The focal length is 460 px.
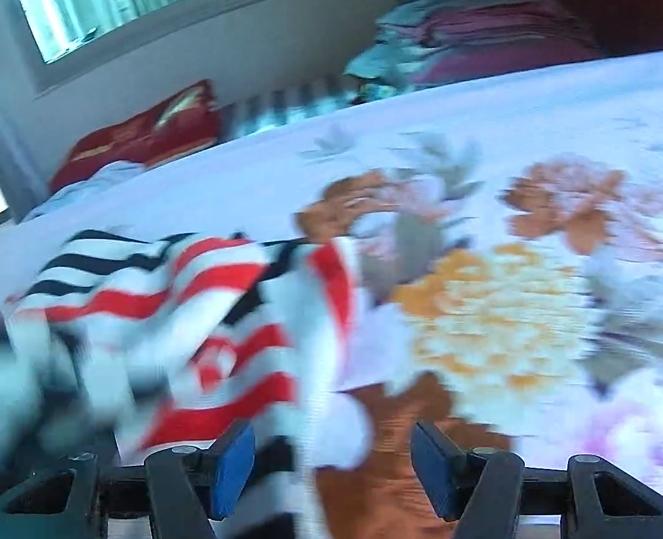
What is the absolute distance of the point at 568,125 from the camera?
0.36m

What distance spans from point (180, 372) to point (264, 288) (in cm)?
7.1

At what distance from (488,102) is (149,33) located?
65.62 inches

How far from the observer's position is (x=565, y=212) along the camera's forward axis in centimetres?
28.1

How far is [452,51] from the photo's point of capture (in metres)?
0.83

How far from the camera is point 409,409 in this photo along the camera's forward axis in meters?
0.20

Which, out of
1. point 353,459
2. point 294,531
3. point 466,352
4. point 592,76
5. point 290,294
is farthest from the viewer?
point 592,76

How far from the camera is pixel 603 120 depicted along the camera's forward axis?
1.169ft

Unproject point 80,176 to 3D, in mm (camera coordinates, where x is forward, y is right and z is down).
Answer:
(1339, -813, -320)

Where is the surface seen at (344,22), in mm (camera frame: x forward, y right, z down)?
(1640, 51, -974)

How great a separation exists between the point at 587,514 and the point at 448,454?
0.04 m

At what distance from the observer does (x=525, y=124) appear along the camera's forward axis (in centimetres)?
38.2

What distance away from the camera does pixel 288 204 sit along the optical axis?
0.38 metres

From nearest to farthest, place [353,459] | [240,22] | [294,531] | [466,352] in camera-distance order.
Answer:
1. [294,531]
2. [353,459]
3. [466,352]
4. [240,22]

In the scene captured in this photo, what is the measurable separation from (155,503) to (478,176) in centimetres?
32.7

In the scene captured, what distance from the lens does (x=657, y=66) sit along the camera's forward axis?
39.5 centimetres

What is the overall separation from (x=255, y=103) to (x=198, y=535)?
1749mm

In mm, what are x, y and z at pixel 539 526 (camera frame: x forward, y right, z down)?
(144, 80, 96)

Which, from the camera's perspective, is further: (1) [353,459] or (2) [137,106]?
(2) [137,106]

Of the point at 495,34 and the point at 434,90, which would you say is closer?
the point at 434,90

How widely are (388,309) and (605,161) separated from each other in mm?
218

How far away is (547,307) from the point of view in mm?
227

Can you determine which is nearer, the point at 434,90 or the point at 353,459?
the point at 353,459
